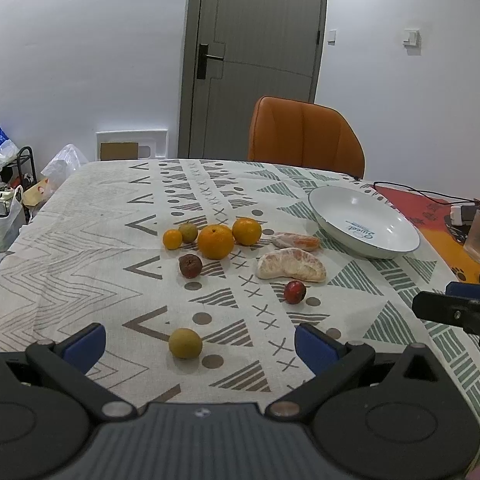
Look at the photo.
If a text caption were centered exactly between the red fruit located at column 295, row 291 and the yellow-green fruit located at column 183, row 343, on which side of the caption would the yellow-green fruit located at column 183, row 343 be: right or left? Answer: left
Would denying that the yellow-green fruit located at column 183, row 343 is to the left of the red fruit located at column 295, row 291 be a mistake? Answer: yes
